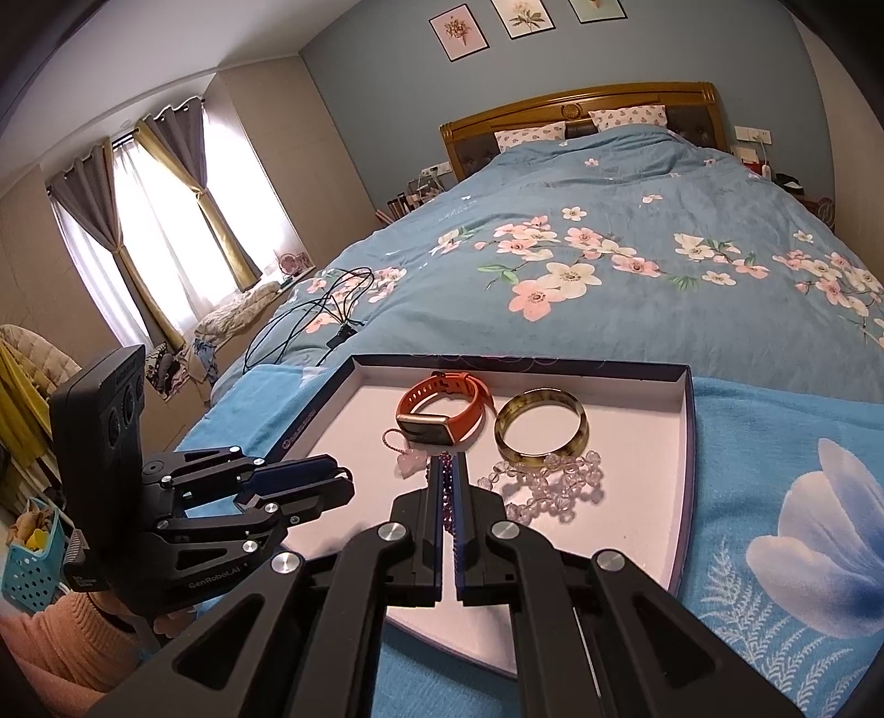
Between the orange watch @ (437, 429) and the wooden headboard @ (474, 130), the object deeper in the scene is the wooden headboard.
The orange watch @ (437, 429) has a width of 6.8 cm.
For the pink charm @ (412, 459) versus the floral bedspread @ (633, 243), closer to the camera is the pink charm.
